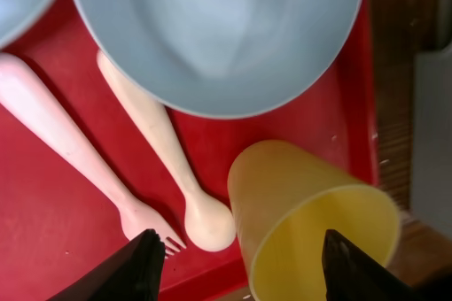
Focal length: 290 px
Input: Estimate the sideways and vertical offset of the pale blue plate located at column 226, row 45 from the gripper's line of sight.
A. left by 0.9 cm; up by 5.0 cm
B. left by 0.9 cm; down by 5.0 cm
Output: A
Input: How far forward is the pale blue plate located at column 226, row 45, measured from the fingertips along where the gripper points?
A. 19.6 cm
B. 37.8 cm
C. 10.2 cm
D. 72.7 cm
Output: C
